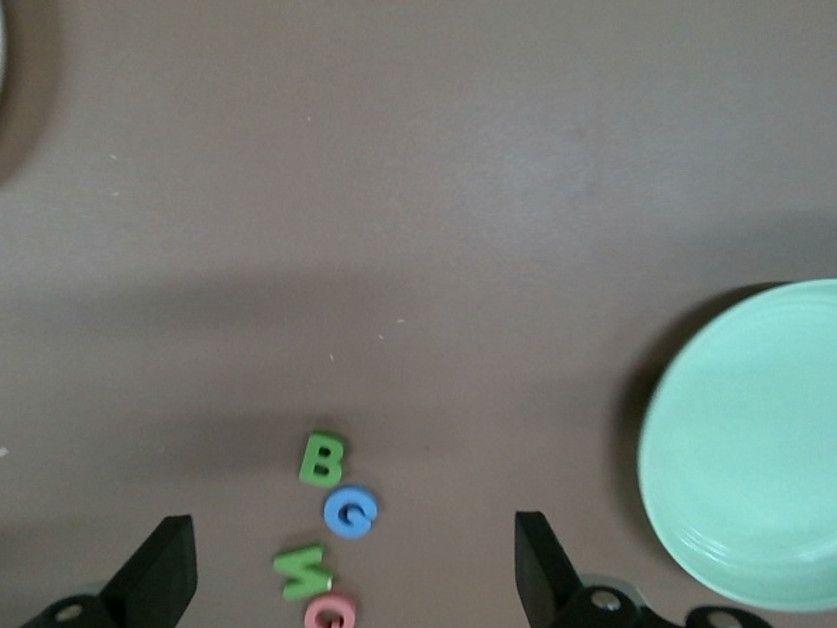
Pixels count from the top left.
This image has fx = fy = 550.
Which way, right or left, would I slide the gripper in a photo edit to move it toward the green letter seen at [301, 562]?
left
If you stood where the camera is, facing the same way, which way, left or right, would you turn your head to look straight at the light green plate seen at [739, 439]?
right
